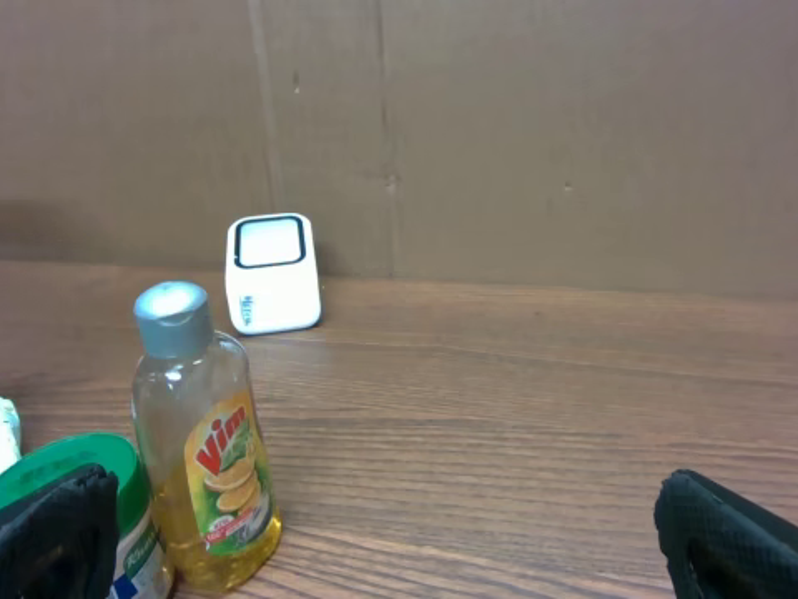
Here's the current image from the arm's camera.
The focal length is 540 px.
Is the tool tip left of the yellow bottle?
=> no
Depth of the label @ (226, 463) from the viewer? In metres, please. A rough figure will do. Answer in a sentence.
=> In camera coordinates, the label @ (226, 463) has a depth of 0.26 m.
How far forward of the tool tip is the yellow bottle, along the tool axis? In metres, please. A rough figure will do. Answer in a sentence.
=> The fingertips would draw even with the yellow bottle after a forward move of 0.12 m.
